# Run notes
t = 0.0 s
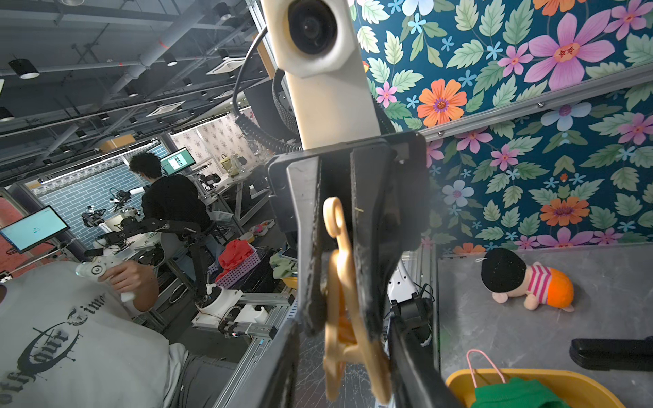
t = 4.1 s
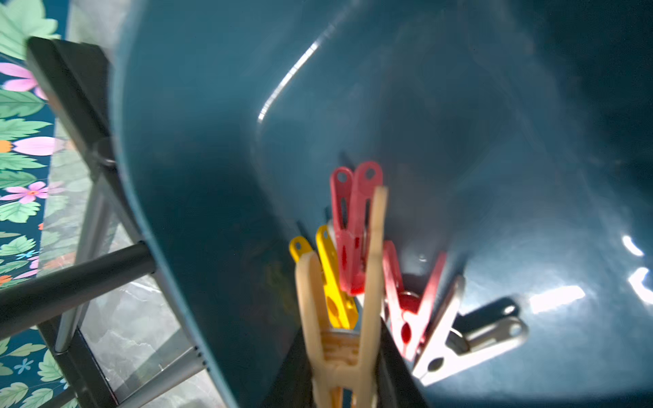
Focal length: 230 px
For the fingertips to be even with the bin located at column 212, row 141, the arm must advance 6 cm.
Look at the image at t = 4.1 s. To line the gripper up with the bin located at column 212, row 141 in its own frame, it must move 6 cm up.
